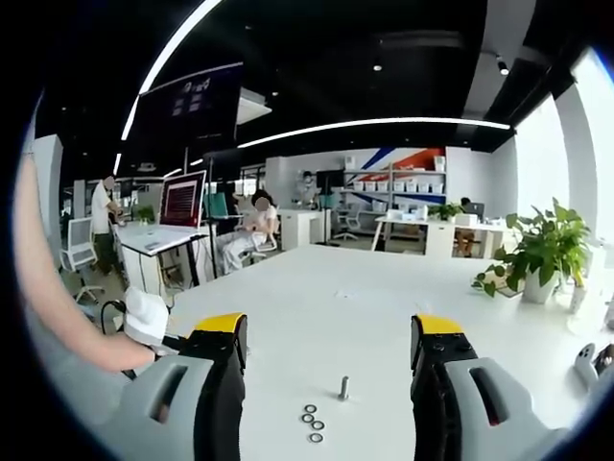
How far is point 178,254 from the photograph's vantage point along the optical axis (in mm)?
2352

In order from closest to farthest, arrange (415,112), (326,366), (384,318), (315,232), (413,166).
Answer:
(326,366), (384,318), (415,112), (315,232), (413,166)

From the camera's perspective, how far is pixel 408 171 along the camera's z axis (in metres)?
5.05

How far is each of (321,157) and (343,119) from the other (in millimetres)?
2175

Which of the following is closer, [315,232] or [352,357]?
[352,357]

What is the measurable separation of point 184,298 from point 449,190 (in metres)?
5.52

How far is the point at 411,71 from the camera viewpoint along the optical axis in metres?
2.01

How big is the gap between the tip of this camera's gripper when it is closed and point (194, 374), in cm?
9.9

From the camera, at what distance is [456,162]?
430.7 cm

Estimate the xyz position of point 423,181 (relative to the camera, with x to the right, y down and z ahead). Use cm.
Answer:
(266.5, -128.3, 485.8)

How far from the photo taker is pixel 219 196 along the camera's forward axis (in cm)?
198.4

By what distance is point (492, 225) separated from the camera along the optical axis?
252.3 centimetres

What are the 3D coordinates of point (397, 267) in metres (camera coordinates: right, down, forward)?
(0.340, 0.175, 0.879)

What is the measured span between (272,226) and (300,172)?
3.95 meters

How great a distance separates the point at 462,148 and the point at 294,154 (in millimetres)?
5155

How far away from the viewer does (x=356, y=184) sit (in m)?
5.93

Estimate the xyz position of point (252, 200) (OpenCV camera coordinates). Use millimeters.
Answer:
(-967, -397, 2655)

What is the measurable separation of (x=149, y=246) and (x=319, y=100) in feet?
11.93

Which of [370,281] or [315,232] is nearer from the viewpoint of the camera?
[370,281]

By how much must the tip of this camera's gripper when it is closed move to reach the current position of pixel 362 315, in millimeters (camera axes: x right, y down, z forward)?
(91, 173, 373)

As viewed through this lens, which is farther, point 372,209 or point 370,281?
point 372,209

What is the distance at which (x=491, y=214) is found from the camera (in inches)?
152.77

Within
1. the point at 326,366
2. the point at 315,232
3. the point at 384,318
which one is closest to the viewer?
the point at 326,366

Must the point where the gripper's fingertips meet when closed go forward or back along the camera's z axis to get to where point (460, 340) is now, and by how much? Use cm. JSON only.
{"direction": "back", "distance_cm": 6.1}

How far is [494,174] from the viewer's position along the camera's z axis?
3.77 metres

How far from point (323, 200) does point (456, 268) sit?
397.4 cm

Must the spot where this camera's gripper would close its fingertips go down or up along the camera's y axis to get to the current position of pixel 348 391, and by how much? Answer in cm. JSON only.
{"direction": "down", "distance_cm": 20.9}
